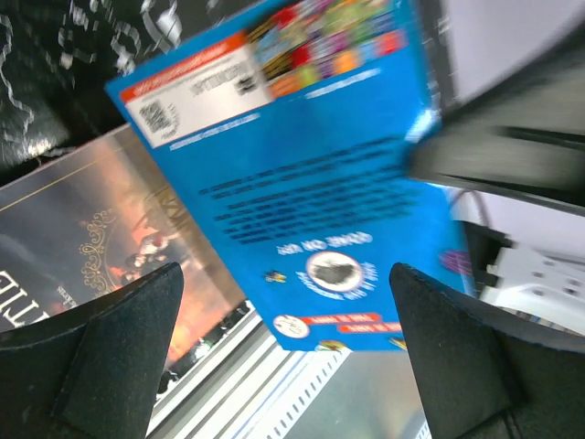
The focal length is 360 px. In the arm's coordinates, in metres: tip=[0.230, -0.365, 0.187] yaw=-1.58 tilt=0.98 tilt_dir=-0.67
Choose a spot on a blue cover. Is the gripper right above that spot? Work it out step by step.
Blue cover: pixel (279, 134)
Going straight down, the gripper lands at: (177, 233)
Offset right in the picture ~ 0.004 m
Offset up in the picture ~ 0.056 m
Picture right, in the arm's axes = (cos(yaw), sin(yaw)) = (cos(-1.58), sin(-1.58)) = (-0.009, -1.000)
Picture up, in the arm's axes = (-sin(yaw), cos(yaw)) = (1.000, -0.009)
Move = offset right * picture right + offset up * picture up = 0.004 * (-0.009, -1.000) + 0.056 * (1.000, -0.009) = (0.056, -0.005) m
Goal = tip + move = (0.230, -0.365) + (0.056, -0.005) = (0.286, -0.370) m
Distance to move = sqrt(0.056**2 + (-0.005)**2) = 0.056 m
Lined up (within 0.02 m)? 0.056 >= 0.02, so no
